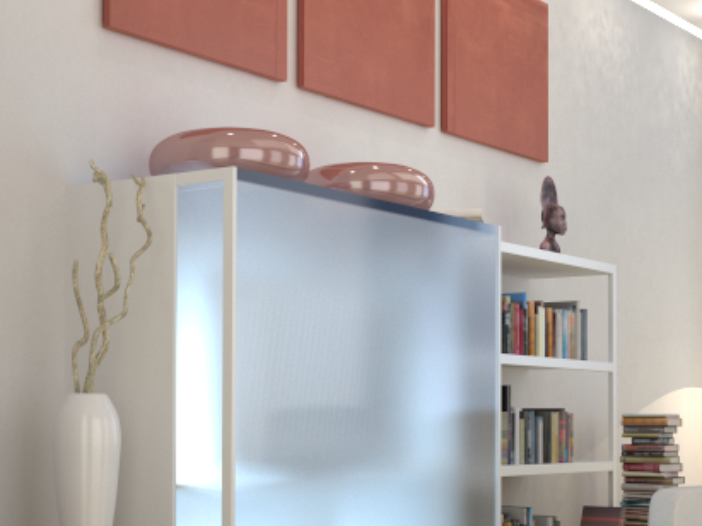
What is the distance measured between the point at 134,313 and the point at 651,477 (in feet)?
13.0

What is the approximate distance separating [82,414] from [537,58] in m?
3.99

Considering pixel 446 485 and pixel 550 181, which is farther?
pixel 550 181

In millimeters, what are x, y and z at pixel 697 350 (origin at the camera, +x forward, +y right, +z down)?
(9385, 2101, 543)

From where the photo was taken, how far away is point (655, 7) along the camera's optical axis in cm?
905

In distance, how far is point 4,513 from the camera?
4531 millimetres

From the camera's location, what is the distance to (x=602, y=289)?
27.1 ft

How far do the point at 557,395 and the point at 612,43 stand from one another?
205 centimetres

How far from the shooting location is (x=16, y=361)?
462cm

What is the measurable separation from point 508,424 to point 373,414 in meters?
1.55

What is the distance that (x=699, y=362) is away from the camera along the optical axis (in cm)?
940

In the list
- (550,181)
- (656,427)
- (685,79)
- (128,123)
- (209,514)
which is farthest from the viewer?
(685,79)

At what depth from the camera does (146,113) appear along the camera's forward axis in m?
5.21

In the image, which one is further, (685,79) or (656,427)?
(685,79)

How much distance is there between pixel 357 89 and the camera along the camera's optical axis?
20.6 ft

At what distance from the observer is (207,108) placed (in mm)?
5499

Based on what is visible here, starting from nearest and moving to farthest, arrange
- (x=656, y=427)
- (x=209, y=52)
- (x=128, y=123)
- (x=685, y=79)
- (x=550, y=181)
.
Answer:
(x=128, y=123)
(x=209, y=52)
(x=550, y=181)
(x=656, y=427)
(x=685, y=79)

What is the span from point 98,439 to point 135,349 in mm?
393

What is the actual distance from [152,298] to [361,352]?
778 mm

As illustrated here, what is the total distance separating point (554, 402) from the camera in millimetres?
7721

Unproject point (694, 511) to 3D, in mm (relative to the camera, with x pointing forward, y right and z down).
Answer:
(5530, 1238, 901)

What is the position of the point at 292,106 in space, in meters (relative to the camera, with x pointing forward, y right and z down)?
(5.95, -0.23, -0.60)

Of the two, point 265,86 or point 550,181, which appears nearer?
point 265,86
